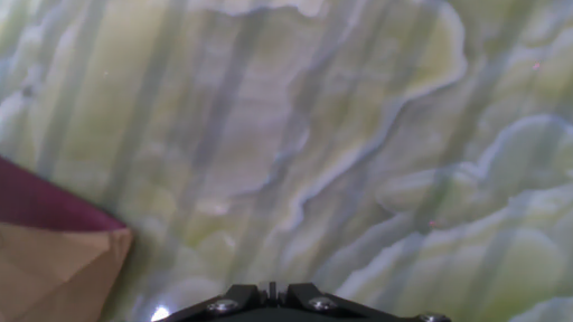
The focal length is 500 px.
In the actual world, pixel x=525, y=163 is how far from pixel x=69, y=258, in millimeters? 224 millimeters
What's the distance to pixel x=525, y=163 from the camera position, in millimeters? 256 millimeters
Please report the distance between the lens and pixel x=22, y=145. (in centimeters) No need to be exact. 28 centimeters
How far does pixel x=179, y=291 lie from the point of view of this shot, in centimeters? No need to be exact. 28 centimeters
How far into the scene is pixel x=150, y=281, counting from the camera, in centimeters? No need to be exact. 28 centimeters
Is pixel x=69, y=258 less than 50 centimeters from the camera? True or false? True
